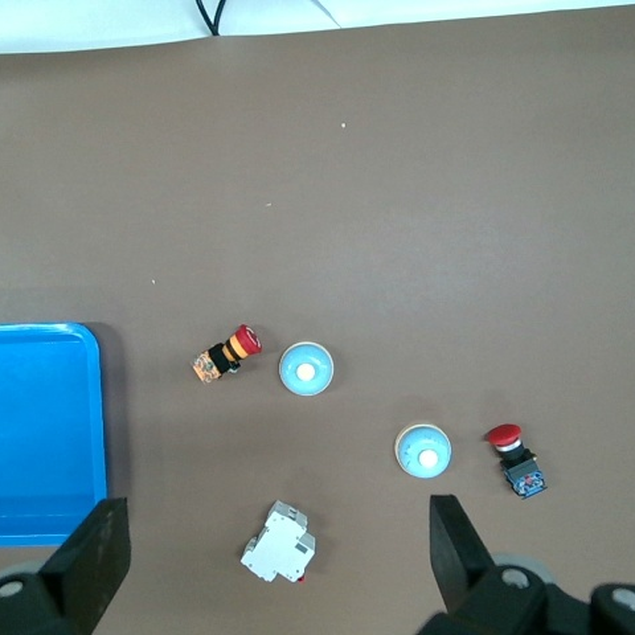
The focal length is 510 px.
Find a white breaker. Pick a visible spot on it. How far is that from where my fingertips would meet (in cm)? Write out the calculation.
Where the fingertips would meet: at (278, 505), depth ≈ 16.4 cm
White breaker: at (278, 543), depth ≈ 58.3 cm
Ahead = object depth - fingertip depth = 58.3 - 16.4 = 41.9 cm
Right of the fingertips ≈ -2.8 cm
Down from the fingertips ≈ 19.6 cm
Straight-line distance = √(ahead² + right² + down²) = √(41.9² + (-2.8)² + 19.6²) = 46.3 cm
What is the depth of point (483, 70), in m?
0.593
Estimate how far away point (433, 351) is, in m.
0.604
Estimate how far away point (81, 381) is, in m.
0.621
